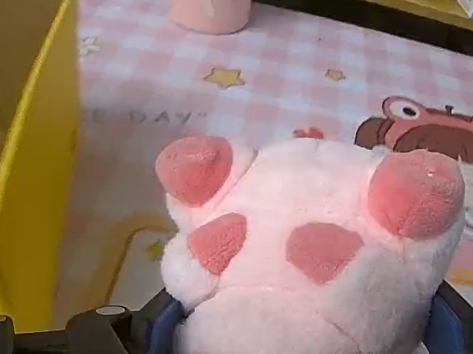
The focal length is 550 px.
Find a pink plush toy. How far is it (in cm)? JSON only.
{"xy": [307, 260], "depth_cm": 11.1}
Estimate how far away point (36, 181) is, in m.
0.234
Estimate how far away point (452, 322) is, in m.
0.107
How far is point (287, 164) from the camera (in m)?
0.128
